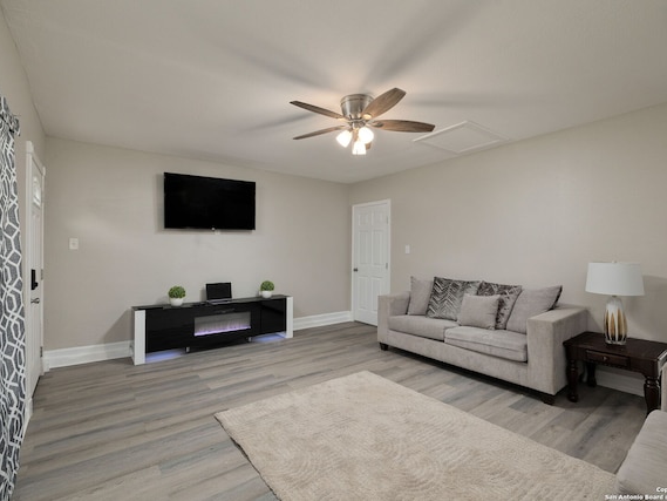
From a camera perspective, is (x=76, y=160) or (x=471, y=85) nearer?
(x=471, y=85)

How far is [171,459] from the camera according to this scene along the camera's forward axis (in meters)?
2.02

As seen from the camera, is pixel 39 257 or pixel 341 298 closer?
pixel 39 257

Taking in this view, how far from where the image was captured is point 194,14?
1.76 m

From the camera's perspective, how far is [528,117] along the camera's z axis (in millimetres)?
3091

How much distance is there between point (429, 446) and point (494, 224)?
2.75 meters

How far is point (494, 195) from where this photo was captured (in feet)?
13.1

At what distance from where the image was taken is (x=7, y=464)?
151 cm

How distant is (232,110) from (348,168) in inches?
89.4

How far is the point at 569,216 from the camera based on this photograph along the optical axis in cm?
337

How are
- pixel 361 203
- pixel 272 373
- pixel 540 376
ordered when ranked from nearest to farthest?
pixel 540 376 < pixel 272 373 < pixel 361 203

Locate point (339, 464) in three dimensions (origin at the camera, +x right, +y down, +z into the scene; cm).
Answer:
(3, 124, 195)

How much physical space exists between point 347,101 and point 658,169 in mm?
2689

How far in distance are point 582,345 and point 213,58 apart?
3.50 metres

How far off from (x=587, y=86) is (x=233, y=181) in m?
3.93

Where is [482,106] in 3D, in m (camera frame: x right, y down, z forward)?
(1.26, -1.22, 2.85)

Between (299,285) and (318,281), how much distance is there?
1.21 ft

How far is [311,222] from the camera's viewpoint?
5563 mm

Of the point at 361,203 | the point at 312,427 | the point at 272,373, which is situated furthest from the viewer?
the point at 361,203

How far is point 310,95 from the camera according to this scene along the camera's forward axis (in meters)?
2.63

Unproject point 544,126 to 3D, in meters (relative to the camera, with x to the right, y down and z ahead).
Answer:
(2.06, -1.21, 3.30)

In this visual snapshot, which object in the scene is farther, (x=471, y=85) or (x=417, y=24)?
(x=471, y=85)

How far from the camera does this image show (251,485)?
180 centimetres
